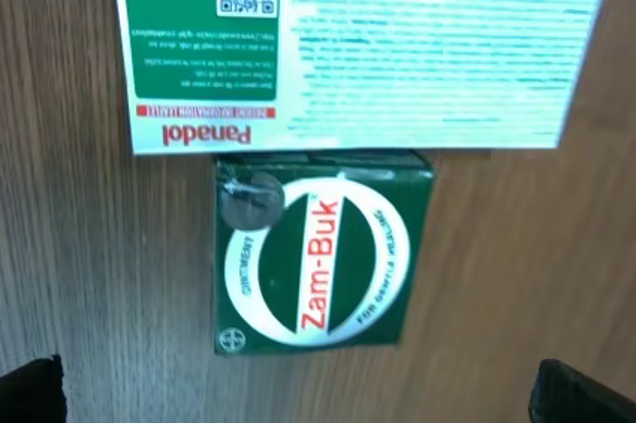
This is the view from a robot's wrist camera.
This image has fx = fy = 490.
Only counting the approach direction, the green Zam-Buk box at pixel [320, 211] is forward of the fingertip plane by 5.5cm.
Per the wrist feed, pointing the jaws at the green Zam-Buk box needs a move up.
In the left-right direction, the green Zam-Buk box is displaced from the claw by 0.7cm to the right.
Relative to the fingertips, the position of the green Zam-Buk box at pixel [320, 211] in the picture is higher.
